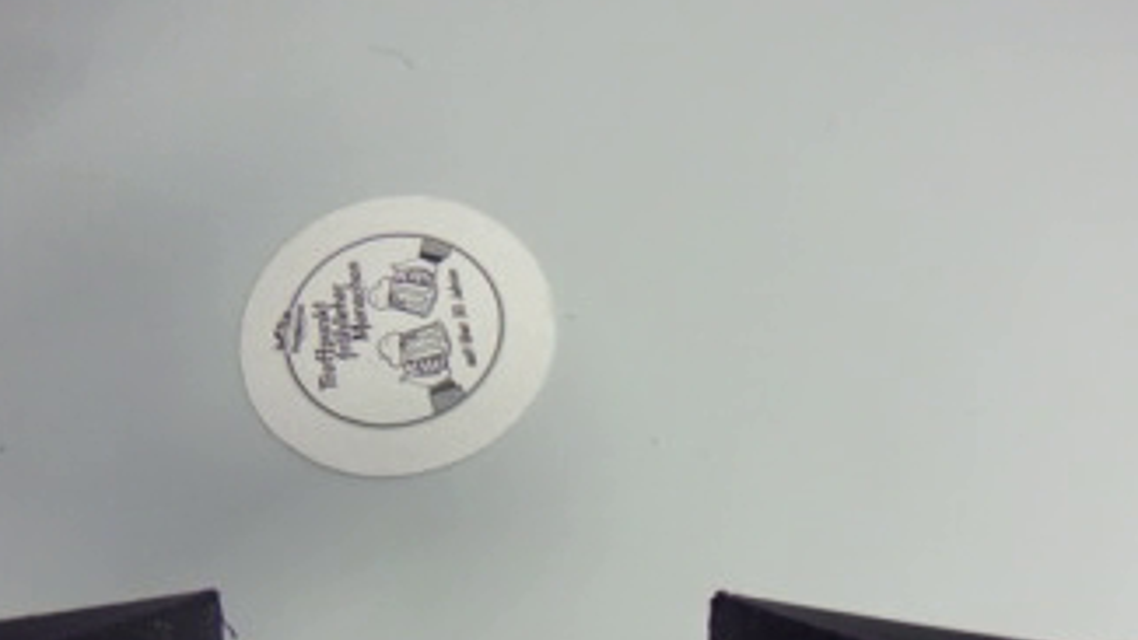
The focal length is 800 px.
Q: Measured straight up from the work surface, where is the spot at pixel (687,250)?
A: Around 0 mm.
